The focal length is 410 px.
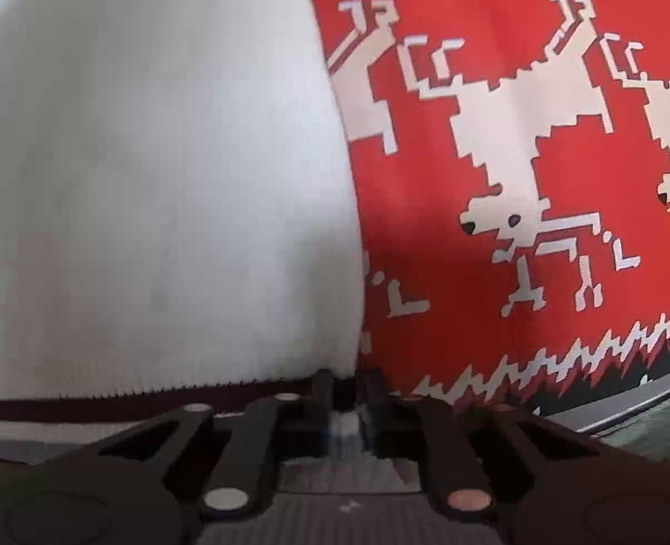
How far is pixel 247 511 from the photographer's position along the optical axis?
0.057m

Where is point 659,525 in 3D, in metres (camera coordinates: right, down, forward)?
(0.049, 0.038, 0.039)

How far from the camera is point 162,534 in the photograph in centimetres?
4.7

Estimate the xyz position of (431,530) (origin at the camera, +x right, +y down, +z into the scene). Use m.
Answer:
(0.014, 0.039, 0.052)

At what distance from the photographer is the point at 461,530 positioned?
0.051m

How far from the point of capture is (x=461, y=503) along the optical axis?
5.7cm

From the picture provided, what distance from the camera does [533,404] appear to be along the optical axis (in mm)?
191

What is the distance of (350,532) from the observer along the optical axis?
0.052 m

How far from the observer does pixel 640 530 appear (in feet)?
0.130

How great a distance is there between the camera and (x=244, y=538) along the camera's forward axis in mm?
51

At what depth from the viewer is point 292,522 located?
0.054 metres

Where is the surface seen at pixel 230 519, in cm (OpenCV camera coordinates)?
(-1.7, 3.9, 5.6)
